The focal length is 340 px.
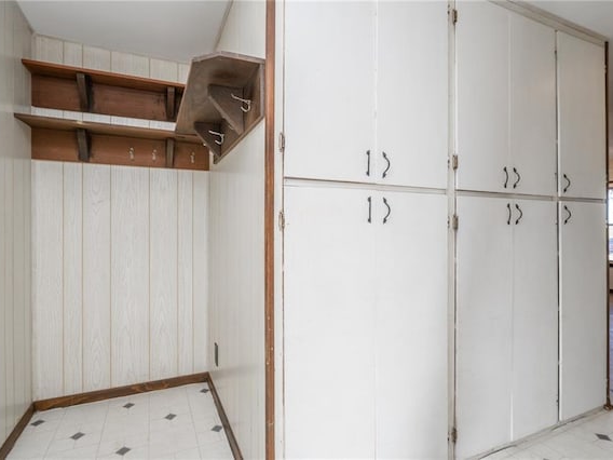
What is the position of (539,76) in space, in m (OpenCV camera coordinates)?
(1.62, -1.07, 2.38)

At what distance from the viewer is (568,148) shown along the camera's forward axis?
252 centimetres

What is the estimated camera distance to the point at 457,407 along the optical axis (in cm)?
198

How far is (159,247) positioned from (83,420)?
1.39 m

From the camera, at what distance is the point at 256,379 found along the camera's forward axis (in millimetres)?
1692

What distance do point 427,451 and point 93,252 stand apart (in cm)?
280

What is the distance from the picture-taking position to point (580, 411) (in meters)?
2.53

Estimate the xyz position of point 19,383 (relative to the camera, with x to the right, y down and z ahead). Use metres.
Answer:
(-1.99, 1.07, 2.30)

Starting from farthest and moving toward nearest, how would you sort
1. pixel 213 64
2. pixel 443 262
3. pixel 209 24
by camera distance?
pixel 209 24 → pixel 443 262 → pixel 213 64

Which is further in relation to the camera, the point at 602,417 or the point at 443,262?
the point at 602,417

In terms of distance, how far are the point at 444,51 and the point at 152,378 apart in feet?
10.9

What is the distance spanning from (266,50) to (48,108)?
218 centimetres

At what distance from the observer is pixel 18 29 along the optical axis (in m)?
2.31

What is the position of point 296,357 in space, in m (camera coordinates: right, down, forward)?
(-0.05, 0.59, 1.56)

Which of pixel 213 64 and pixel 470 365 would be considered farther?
pixel 470 365

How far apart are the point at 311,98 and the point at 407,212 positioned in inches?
30.9

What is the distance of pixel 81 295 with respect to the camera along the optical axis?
272 cm

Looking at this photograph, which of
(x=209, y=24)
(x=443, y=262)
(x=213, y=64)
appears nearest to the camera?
(x=213, y=64)

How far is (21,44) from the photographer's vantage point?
2.36m

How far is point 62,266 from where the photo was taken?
266 centimetres

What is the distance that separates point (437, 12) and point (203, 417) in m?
3.10

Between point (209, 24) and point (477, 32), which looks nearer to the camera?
point (477, 32)

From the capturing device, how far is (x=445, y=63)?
1.97m
